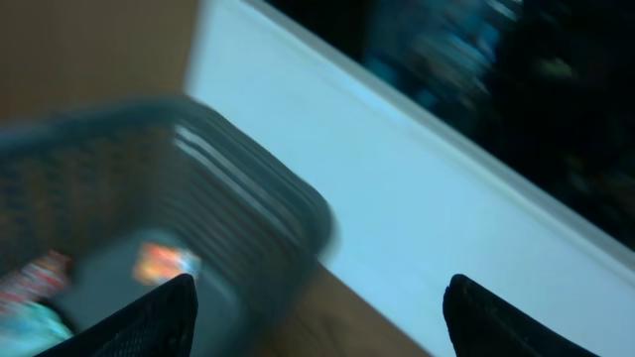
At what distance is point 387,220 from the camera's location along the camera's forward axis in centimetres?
56.7

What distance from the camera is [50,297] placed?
413 millimetres

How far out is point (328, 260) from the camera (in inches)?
26.37

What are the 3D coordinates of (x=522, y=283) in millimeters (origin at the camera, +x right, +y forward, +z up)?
(312, 493, -160)

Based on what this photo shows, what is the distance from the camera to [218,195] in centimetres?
46.3

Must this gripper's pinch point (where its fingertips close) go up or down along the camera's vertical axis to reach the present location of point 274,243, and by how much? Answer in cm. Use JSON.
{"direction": "down", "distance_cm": 5.4}

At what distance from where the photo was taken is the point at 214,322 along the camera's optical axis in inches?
18.81

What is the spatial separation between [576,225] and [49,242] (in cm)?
68.6

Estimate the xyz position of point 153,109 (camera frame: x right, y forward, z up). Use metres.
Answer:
(-0.209, 0.401, 0.087)

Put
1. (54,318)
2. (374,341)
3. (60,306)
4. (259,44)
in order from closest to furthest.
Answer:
(54,318)
(60,306)
(259,44)
(374,341)

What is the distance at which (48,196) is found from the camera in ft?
1.134

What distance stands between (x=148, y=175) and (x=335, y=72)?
0.323m

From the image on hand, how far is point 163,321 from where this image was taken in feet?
0.253

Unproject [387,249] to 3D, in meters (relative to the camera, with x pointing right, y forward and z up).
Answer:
(0.122, 0.589, -0.128)

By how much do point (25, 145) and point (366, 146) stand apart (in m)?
0.427

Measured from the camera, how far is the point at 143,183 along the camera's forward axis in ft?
1.520

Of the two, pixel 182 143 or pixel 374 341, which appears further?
pixel 374 341

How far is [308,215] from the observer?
388 mm

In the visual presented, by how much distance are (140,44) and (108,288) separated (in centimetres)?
40.4

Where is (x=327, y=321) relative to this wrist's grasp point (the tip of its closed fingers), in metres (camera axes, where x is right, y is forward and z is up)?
(0.015, 0.500, -0.230)

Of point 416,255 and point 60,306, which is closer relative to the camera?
point 60,306

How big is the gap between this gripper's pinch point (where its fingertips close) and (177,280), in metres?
0.039

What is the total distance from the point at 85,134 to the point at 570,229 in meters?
0.613

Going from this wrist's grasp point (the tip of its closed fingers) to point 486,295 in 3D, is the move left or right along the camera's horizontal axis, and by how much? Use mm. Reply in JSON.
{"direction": "right", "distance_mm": 41}

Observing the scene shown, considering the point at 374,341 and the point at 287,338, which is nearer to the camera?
the point at 287,338

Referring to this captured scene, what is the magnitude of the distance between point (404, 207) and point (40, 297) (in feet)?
1.699

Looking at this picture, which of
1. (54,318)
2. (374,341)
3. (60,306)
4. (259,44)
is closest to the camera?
(54,318)
